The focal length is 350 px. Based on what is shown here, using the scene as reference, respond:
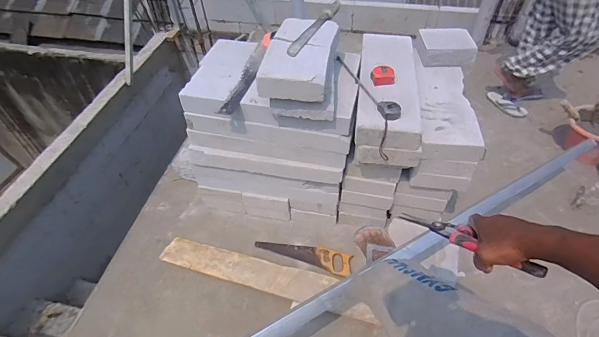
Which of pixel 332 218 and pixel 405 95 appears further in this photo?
pixel 332 218

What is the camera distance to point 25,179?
2.00 metres

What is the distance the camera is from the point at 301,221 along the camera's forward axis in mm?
1575

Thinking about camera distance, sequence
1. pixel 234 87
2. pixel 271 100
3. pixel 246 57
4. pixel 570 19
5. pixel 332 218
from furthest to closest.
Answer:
pixel 570 19 → pixel 332 218 → pixel 246 57 → pixel 234 87 → pixel 271 100

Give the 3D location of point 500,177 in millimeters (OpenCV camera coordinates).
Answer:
(1054, 45, 1852)

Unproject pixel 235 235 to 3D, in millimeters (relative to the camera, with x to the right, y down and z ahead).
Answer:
(-286, 301, 1599)

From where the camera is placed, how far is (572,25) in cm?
174.0

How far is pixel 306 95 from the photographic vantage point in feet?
3.50

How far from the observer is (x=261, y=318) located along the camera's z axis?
1325 mm

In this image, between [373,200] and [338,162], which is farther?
[373,200]

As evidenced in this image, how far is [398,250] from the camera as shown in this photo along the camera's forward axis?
0.98 m

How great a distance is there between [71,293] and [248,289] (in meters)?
1.70

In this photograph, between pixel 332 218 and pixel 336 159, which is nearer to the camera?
pixel 336 159

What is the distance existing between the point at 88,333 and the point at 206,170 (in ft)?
2.40

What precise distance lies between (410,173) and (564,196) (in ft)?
3.04

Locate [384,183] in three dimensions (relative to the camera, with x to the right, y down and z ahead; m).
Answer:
(0.328, 0.056, 1.368)

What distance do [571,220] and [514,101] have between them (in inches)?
33.01

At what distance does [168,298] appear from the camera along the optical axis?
4.512ft

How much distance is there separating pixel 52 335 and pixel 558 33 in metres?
3.19

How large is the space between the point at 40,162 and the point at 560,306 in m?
2.67

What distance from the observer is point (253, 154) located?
1357mm

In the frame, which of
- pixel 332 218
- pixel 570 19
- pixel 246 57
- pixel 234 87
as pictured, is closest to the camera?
pixel 234 87

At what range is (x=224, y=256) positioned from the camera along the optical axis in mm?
1461
